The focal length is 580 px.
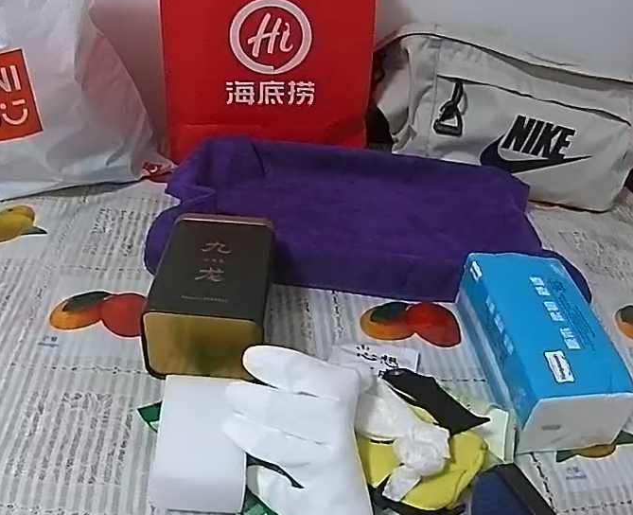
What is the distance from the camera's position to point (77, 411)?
351 millimetres

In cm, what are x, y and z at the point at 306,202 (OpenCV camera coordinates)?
(-1.0, -5.7, 59.5)

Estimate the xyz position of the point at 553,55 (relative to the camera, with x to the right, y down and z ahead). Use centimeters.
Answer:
(29.5, -24.8, 64.3)

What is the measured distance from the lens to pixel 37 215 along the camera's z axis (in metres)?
0.539

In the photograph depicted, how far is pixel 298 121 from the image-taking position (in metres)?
0.638

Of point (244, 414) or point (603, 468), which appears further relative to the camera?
point (603, 468)

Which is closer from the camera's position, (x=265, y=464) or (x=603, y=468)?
(x=265, y=464)

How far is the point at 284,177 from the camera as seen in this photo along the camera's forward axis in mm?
632

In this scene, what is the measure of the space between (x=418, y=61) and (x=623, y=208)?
1.114 ft

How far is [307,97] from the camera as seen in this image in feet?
2.042

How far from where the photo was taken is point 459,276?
0.476 metres

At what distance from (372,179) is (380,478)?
0.408 meters

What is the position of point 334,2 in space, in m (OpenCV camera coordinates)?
(0.025, -0.266, 0.569)

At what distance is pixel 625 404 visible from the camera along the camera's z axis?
13.68 inches

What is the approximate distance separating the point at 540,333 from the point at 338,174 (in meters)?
0.326

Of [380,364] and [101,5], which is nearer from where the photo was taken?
[380,364]

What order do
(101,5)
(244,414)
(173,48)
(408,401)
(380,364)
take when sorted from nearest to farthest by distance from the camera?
(244,414) < (408,401) < (380,364) < (173,48) < (101,5)

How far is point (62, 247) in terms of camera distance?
1.630 feet

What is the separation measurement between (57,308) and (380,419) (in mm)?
276

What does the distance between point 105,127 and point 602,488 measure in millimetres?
536

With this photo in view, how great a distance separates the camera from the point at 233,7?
21.86 inches

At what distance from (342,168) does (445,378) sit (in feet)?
0.980

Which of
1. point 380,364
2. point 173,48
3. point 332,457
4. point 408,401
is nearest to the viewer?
point 332,457
